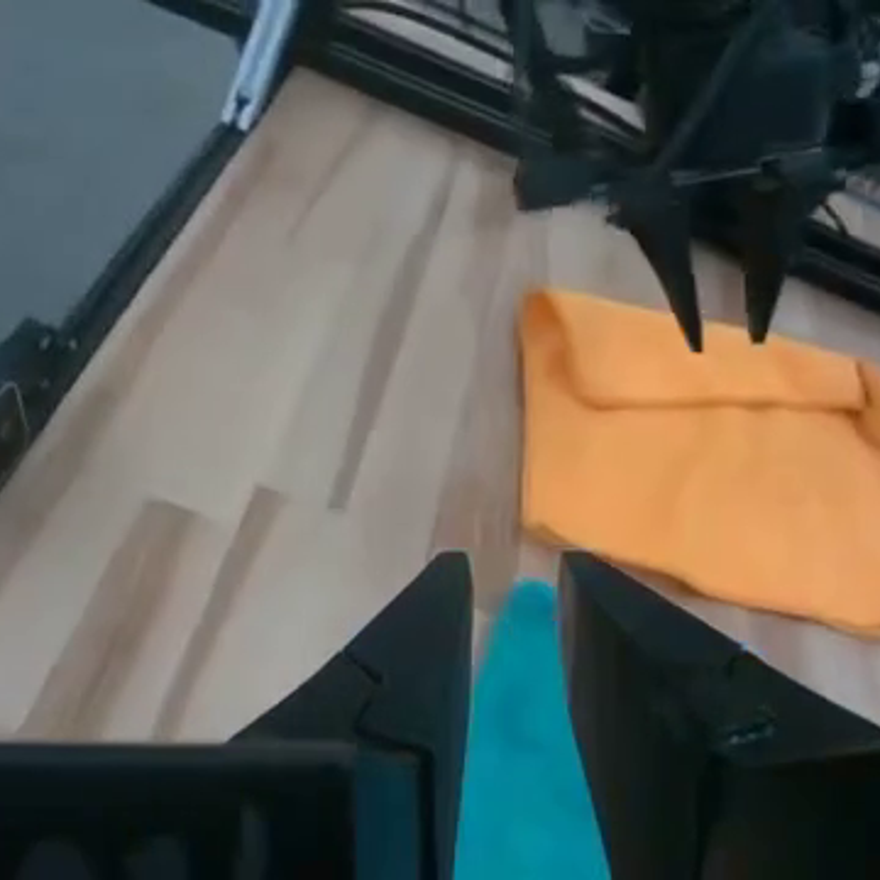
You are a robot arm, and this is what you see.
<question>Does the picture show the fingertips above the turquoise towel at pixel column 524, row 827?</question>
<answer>Yes.</answer>
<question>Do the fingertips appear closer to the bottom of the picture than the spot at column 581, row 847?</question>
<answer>No.</answer>
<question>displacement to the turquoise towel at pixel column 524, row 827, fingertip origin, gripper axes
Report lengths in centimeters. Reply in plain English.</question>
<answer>2.4cm to the right, 19.8cm down and 14.6cm forward to reach the turquoise towel at pixel column 524, row 827.</answer>
